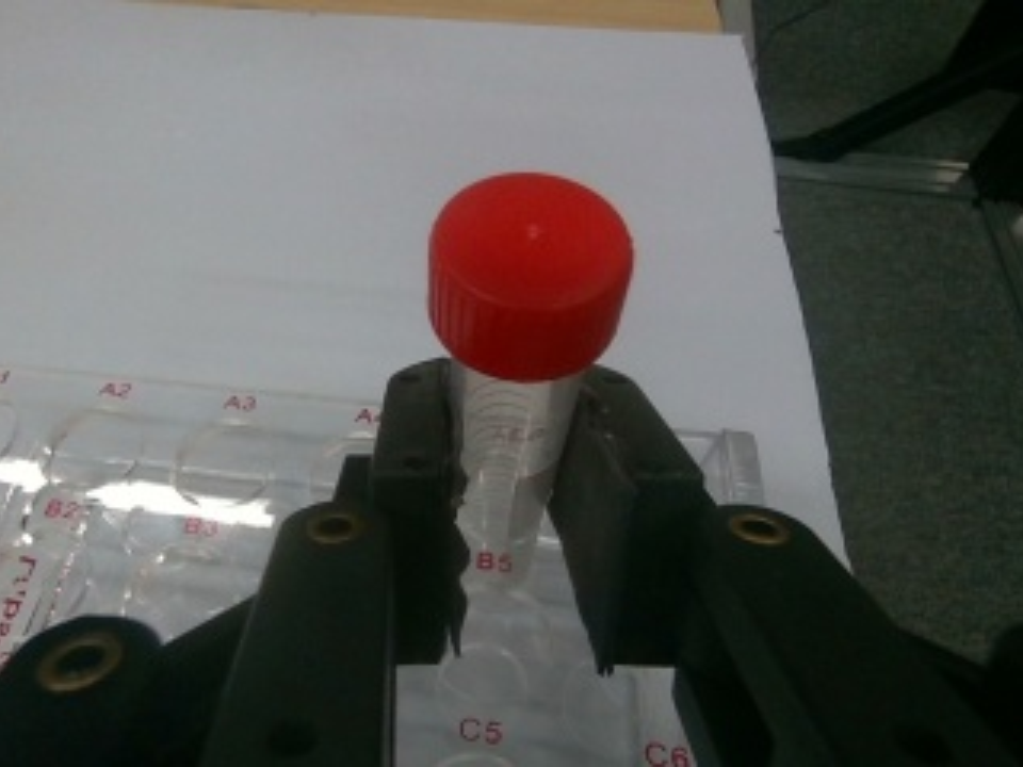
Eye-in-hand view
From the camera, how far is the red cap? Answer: 61 millimeters
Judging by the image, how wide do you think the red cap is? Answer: 17 millimeters
